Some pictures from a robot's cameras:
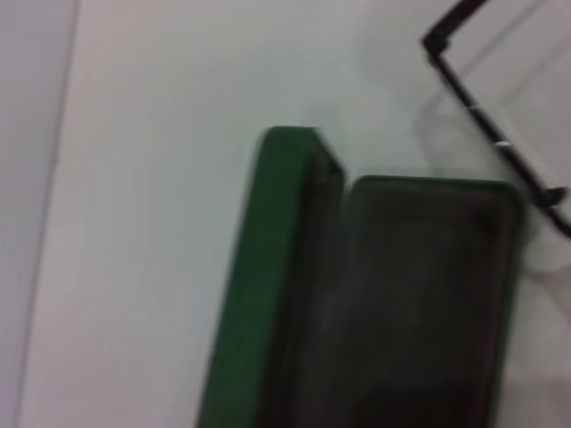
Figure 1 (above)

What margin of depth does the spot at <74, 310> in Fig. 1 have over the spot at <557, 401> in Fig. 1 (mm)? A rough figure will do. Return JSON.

{"estimate_mm": 127}

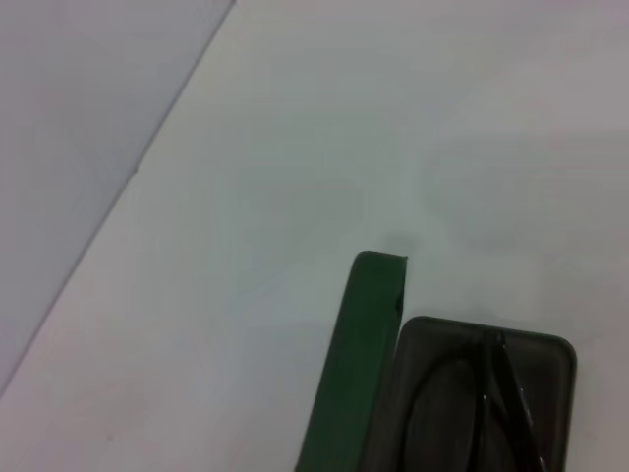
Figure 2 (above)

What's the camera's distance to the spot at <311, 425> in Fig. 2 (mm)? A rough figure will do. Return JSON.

{"estimate_mm": 169}

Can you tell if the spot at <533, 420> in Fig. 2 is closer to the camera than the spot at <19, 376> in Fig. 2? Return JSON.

{"estimate": true}

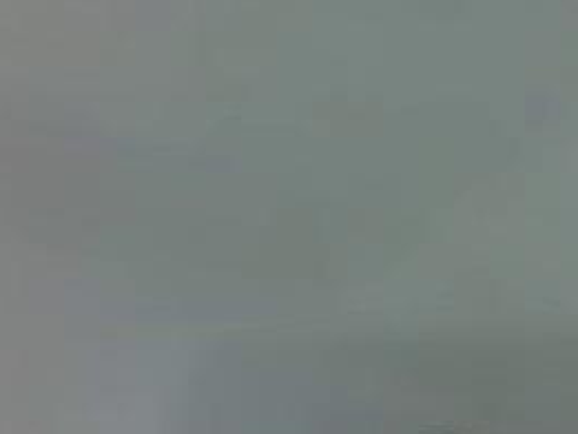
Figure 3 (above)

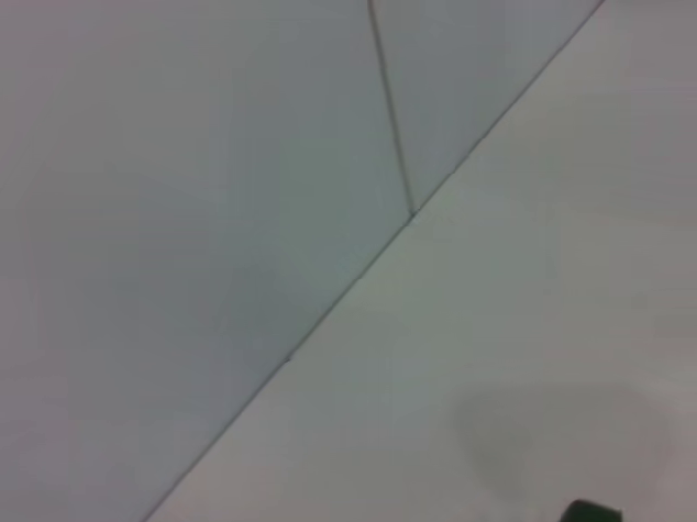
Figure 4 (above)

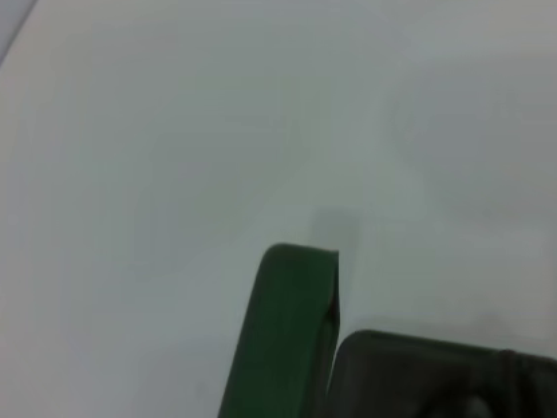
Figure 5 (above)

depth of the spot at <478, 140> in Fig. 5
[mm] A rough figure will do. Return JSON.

{"estimate_mm": 264}

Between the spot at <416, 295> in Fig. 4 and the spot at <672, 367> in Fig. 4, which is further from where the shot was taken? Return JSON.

{"estimate": "spot at <416, 295> in Fig. 4"}

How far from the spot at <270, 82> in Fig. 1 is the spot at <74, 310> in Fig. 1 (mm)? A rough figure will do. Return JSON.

{"estimate_mm": 165}

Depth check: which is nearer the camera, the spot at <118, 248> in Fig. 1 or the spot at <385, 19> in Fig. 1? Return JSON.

{"estimate": "spot at <385, 19> in Fig. 1"}

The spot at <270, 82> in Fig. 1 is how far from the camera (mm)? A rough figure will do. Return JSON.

{"estimate_mm": 268}

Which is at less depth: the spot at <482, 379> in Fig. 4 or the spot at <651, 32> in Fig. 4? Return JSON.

{"estimate": "spot at <482, 379> in Fig. 4"}

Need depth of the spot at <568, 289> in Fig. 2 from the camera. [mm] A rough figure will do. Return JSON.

{"estimate_mm": 238}

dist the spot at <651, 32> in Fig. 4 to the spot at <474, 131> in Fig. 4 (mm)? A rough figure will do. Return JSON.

{"estimate_mm": 207}

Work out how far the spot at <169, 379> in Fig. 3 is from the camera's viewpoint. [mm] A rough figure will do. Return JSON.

{"estimate_mm": 288}

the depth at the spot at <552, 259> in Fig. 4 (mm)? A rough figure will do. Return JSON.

{"estimate_mm": 418}

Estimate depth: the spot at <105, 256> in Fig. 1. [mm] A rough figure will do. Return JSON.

{"estimate_mm": 303}

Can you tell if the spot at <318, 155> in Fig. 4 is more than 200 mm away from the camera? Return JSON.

{"estimate": true}

